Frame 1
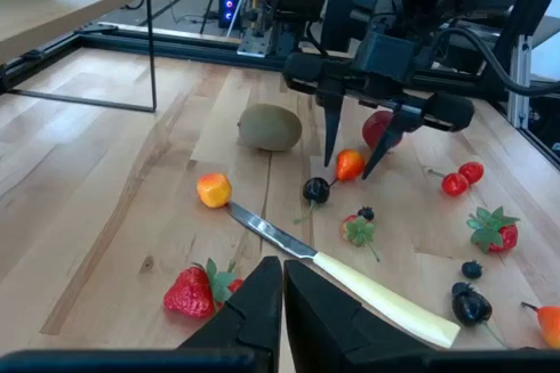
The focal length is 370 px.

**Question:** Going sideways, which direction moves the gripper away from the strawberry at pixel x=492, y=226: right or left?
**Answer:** left

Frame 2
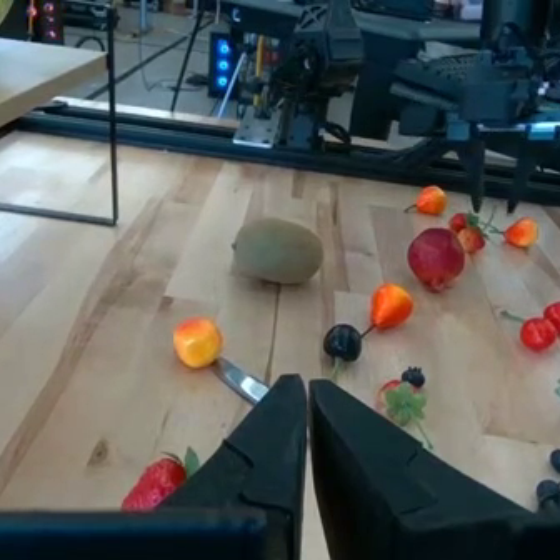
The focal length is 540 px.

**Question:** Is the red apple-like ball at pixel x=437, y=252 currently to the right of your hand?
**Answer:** Yes.

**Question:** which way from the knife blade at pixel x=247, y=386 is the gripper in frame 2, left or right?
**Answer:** right

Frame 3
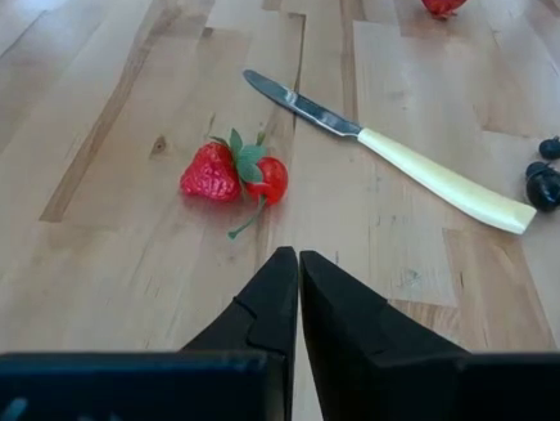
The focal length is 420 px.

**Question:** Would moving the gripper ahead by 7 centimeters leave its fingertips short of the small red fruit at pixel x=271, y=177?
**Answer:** Yes.

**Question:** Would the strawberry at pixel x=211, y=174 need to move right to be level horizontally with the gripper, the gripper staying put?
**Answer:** Yes.

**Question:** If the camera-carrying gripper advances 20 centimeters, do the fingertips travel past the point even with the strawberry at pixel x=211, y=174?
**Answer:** Yes.

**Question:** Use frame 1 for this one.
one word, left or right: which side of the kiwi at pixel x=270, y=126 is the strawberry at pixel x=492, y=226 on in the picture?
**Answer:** right

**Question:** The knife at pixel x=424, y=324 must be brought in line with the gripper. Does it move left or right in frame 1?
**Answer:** left

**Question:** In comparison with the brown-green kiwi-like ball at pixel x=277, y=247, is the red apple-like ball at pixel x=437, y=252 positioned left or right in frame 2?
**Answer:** right

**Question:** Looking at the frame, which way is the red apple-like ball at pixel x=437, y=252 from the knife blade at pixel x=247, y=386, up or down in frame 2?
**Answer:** up

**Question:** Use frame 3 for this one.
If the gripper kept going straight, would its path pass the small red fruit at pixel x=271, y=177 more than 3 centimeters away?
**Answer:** No.

